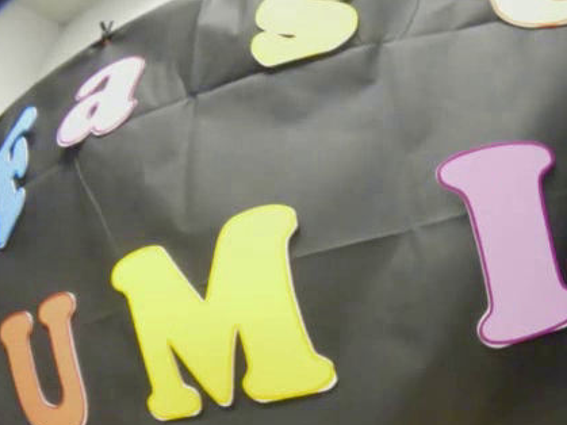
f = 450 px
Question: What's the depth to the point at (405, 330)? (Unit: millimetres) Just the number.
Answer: 687

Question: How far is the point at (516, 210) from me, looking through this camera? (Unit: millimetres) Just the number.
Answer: 653

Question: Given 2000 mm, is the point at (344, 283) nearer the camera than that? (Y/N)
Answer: Y

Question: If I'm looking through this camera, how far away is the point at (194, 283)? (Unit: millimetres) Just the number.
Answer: 911

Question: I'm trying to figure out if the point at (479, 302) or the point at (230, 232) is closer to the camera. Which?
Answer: point at (479, 302)

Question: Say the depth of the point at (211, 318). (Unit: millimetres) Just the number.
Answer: 848

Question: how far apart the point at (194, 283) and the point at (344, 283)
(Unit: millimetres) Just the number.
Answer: 335

